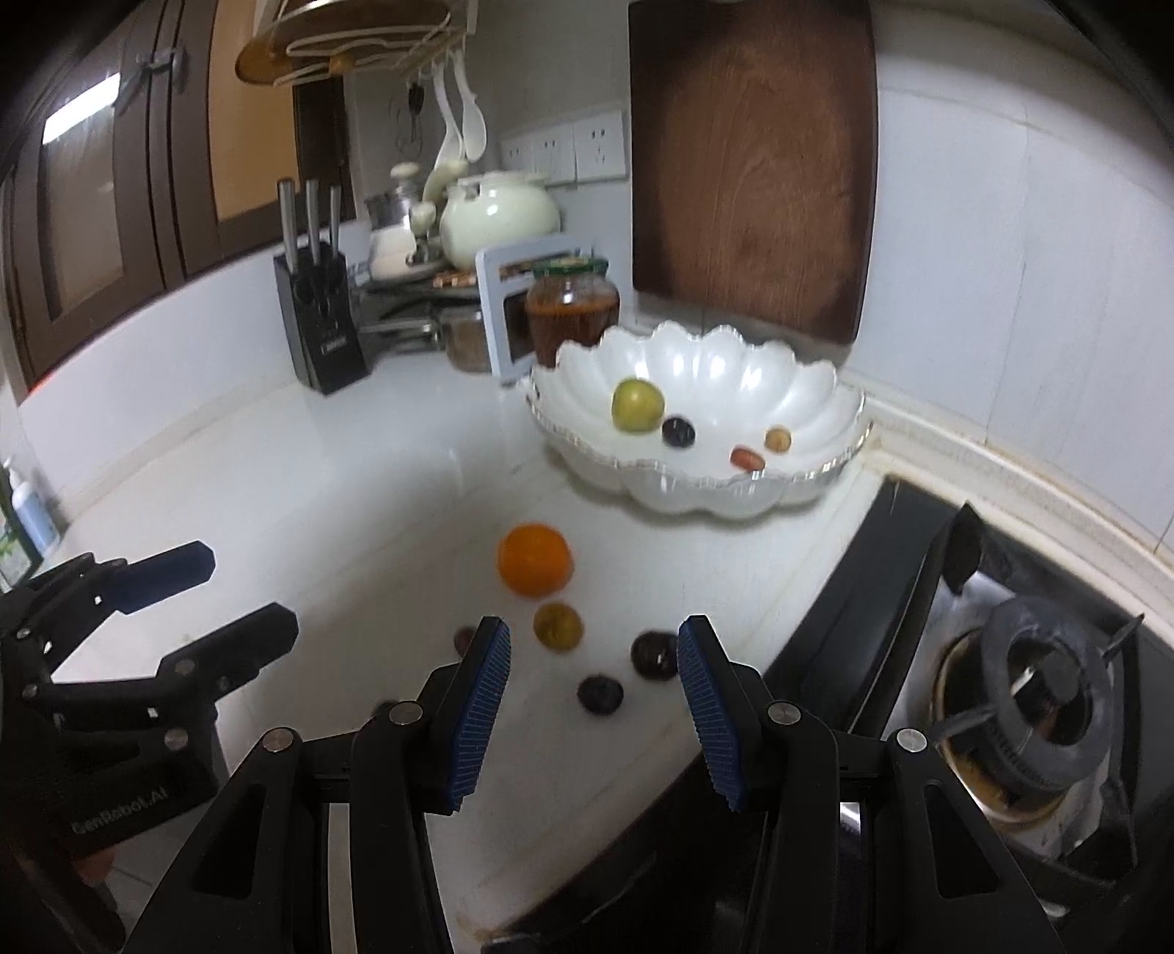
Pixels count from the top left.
### 0.02 metres: is the green fruit at (637, 402) wider than that? Answer yes or no.
yes

### Need to know the nearer one: the black gas stove at (939, 627) or the jar at (572, 303).
the black gas stove

### What's the depth to the green fruit at (637, 402)? Roughly is fine.
0.38 metres

